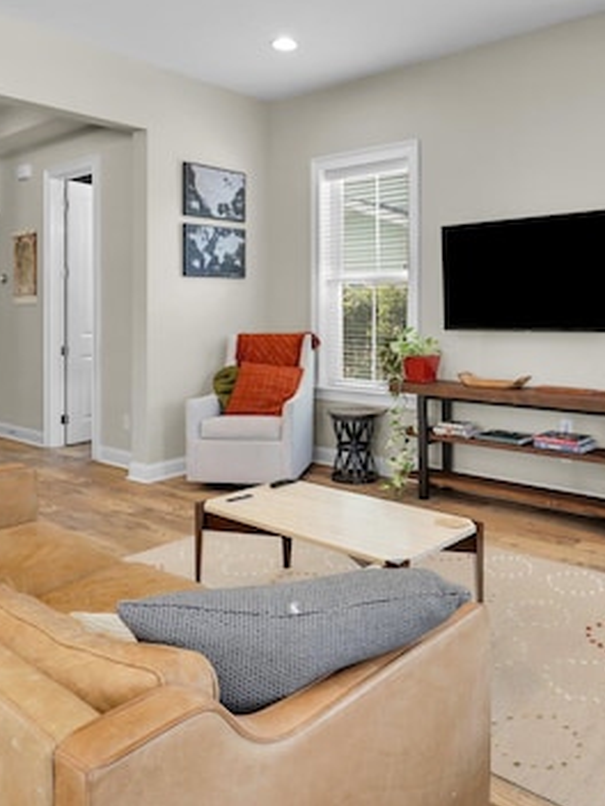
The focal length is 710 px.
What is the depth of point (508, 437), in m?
4.03
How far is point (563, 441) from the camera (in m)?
3.77
